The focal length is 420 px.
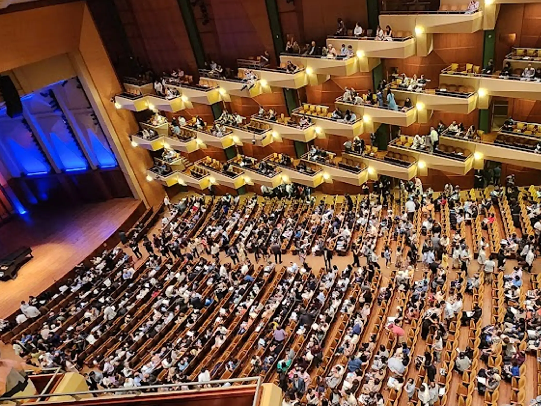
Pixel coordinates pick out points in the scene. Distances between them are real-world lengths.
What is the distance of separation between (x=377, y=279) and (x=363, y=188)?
5.52 m

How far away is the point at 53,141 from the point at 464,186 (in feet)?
52.3

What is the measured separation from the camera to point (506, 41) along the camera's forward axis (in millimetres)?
11185

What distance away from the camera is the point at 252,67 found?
14968 mm

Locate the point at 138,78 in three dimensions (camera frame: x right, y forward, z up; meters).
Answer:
(-4.94, 18.06, 4.90)

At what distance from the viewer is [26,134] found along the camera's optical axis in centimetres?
1898

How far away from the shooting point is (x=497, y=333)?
282 inches

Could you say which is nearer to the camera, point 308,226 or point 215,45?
point 308,226

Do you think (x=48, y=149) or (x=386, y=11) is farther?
(x=48, y=149)

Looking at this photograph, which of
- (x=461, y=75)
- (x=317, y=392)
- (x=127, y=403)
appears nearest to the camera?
(x=127, y=403)

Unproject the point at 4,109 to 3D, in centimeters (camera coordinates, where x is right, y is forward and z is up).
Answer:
(-953, 1798, 346)

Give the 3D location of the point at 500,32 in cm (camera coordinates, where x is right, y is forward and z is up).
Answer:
(666, 1115, 491)

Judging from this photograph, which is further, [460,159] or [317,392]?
[460,159]

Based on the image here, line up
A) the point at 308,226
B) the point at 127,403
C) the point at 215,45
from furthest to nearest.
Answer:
the point at 215,45 > the point at 308,226 > the point at 127,403

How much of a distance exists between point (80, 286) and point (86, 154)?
671cm

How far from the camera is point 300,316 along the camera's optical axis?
30.8 ft

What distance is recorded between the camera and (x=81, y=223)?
1780cm

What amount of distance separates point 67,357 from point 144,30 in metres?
12.1

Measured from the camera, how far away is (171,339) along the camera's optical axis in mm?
10396

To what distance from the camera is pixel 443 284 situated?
29.4 feet

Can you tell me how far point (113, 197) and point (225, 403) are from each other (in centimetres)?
1638

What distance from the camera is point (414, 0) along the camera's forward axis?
463 inches

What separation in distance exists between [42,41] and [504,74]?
1424 centimetres
